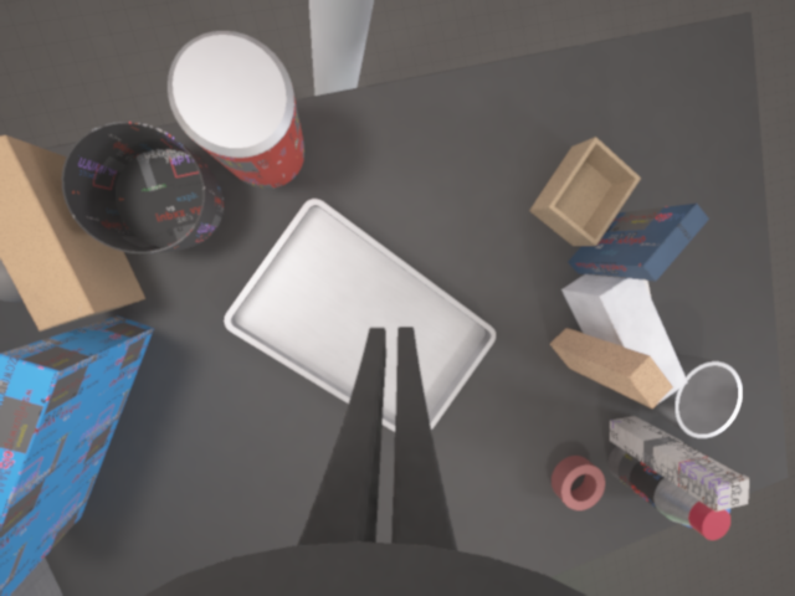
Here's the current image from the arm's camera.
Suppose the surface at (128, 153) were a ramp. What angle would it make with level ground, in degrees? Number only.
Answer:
85
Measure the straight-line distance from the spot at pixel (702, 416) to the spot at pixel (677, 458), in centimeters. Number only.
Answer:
11.1
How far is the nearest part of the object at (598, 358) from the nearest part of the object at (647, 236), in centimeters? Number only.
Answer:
5.8
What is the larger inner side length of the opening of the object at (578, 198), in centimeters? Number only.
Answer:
6.9
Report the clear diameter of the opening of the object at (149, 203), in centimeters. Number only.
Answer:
8.4
